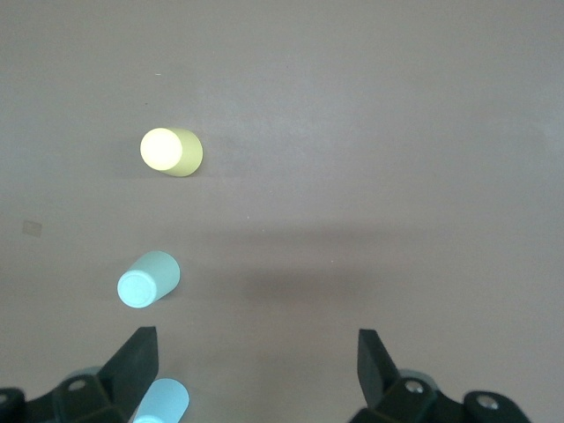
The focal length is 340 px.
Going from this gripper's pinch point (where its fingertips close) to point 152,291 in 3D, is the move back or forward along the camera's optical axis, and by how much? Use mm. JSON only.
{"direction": "forward", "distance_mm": 317}

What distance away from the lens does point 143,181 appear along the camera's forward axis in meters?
0.542

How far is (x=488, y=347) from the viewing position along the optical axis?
1.884ft

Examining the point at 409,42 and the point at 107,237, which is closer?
the point at 409,42

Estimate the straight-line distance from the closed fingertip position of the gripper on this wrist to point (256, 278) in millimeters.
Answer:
401

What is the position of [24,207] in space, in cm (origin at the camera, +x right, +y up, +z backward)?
(-42.1, 0.9, -54.7)

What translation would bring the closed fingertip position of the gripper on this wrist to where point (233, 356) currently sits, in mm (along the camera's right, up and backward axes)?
(-76, -184, -414)

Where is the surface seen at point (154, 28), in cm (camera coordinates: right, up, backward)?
(-19.7, 28.0, -51.3)

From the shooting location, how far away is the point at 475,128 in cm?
53.1

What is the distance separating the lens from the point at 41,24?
51.2cm

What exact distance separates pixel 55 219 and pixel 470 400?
24.47 inches

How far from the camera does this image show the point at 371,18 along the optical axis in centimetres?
51.1

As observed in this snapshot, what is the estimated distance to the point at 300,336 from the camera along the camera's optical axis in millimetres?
573

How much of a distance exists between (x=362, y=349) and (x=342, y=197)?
41.4 centimetres

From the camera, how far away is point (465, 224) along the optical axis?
0.549 meters

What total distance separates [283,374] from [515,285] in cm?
41.8

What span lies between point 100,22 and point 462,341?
772mm

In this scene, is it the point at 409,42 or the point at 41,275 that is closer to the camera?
the point at 409,42

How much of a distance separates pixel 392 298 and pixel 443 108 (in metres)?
0.313

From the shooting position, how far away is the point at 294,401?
0.588 m

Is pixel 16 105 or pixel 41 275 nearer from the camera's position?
pixel 16 105

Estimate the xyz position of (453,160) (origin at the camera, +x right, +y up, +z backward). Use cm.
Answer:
(26.8, 8.2, -53.7)

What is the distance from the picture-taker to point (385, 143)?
1.751 feet

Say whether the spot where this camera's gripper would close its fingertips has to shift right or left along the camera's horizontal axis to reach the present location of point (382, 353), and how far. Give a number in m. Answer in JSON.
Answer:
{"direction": "right", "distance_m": 0.047}

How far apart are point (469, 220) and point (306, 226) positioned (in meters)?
0.264
